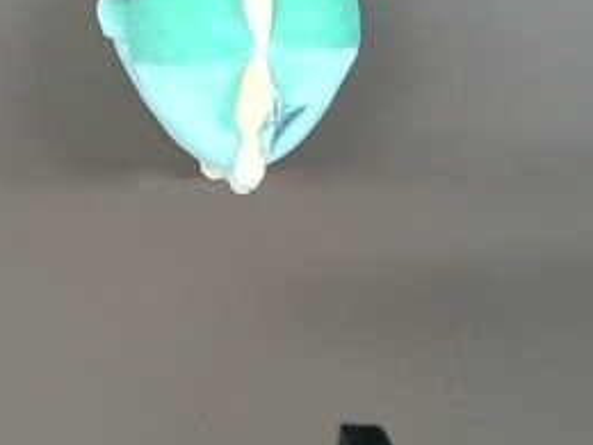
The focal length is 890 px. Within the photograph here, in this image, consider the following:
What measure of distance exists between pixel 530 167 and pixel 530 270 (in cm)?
6.6

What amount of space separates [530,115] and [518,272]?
0.327 ft

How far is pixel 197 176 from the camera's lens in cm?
54.2

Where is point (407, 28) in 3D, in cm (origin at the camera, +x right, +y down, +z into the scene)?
(6.5, -11.7, 53.9)

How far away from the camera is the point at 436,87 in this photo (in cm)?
55.1

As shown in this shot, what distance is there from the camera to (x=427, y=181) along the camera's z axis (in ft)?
1.855

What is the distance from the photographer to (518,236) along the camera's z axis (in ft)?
1.914

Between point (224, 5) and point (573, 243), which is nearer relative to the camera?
point (224, 5)

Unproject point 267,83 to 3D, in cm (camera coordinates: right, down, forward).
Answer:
(-1.2, -5.6, 35.3)

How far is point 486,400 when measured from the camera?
1.998 ft

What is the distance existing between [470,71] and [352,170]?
3.64 inches

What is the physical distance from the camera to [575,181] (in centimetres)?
57.9

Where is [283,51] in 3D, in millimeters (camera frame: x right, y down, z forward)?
(-5, -69, 354)

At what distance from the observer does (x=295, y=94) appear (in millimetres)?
364

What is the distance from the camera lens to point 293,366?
584 mm

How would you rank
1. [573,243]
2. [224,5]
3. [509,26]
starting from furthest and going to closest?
1. [573,243]
2. [509,26]
3. [224,5]

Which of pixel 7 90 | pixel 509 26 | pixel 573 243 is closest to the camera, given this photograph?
pixel 7 90

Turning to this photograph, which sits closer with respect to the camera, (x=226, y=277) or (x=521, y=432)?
(x=226, y=277)

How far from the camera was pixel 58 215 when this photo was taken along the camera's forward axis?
1.757 ft

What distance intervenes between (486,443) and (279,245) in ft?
0.628

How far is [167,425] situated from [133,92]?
0.714 ft

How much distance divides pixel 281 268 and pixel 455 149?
0.129 metres

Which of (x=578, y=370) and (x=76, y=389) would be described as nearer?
(x=76, y=389)
